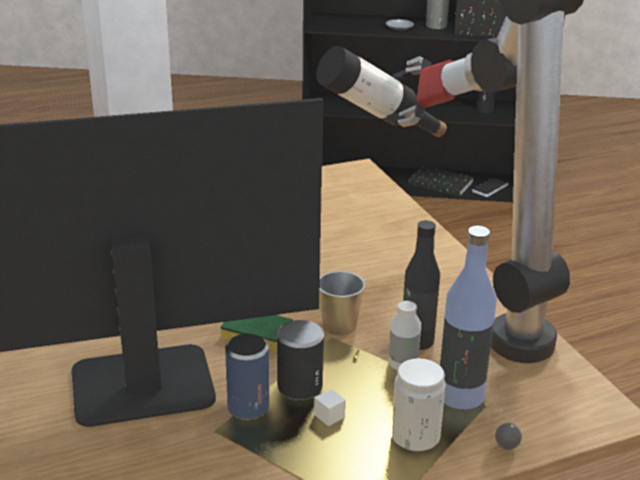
depth of the block at (330, 407):
4.7 ft
farthest of the point at (173, 118) and the bottle at (370, 87):
the bottle at (370, 87)
the can at (247, 376) depth:
4.7 ft
depth diff the point at (325, 254) - the point at (341, 410):
1.5 ft
the point at (61, 380) distance from viewpoint:
5.1 ft
straight-line distance the block at (330, 407) to the can at (247, 376):
0.4 ft
the point at (205, 173) vs the point at (501, 251) farther:
the point at (501, 251)
